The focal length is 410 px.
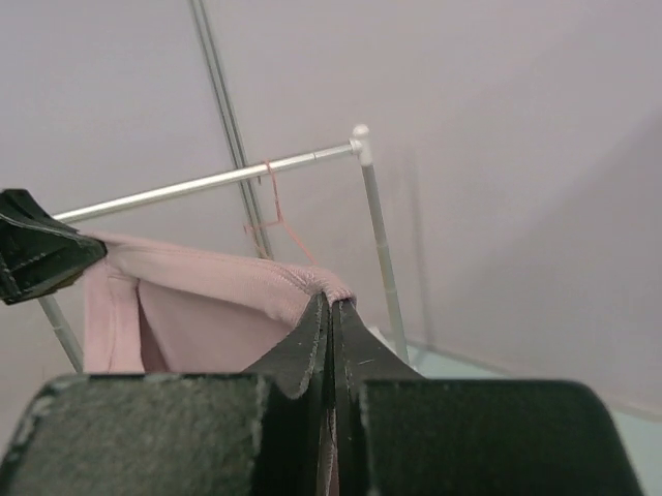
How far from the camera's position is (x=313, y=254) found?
1.12 m

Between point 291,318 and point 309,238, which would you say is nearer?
point 291,318

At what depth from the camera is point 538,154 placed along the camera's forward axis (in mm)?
669

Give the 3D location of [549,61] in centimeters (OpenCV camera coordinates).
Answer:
(32.1, -28.5, 60.1)

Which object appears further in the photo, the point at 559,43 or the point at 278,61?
the point at 278,61

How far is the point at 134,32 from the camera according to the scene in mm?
865

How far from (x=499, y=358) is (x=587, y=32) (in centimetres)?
65.9

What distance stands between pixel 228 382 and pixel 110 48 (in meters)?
1.02

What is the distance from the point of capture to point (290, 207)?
1.09 m

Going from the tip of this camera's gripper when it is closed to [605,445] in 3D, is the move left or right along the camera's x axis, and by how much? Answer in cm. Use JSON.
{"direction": "right", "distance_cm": 2.2}

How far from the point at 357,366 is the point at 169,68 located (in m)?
1.04

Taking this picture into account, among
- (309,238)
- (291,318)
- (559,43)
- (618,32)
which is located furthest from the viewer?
(309,238)

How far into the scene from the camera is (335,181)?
3.121 ft

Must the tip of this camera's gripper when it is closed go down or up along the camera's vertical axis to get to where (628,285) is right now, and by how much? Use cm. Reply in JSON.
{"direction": "down", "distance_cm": 4.3}

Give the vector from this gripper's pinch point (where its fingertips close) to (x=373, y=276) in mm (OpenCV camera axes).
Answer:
(98, 48, 880)

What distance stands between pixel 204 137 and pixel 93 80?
271 millimetres

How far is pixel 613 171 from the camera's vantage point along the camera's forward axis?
0.62 m

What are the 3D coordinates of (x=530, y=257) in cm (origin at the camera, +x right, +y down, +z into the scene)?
(36.9, 1.3, 76.3)

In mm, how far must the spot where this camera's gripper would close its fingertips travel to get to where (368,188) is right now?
559

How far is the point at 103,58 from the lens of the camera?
0.83 meters

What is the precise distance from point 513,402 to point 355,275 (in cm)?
103.7

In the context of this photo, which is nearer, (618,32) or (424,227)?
(618,32)

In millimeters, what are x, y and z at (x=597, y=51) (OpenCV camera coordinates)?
(369, -282, 563)

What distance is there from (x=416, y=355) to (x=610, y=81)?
65.8cm

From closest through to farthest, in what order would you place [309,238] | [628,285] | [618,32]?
[618,32], [628,285], [309,238]

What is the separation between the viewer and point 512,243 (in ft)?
2.53

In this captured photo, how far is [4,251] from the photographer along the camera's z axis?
0.33 m
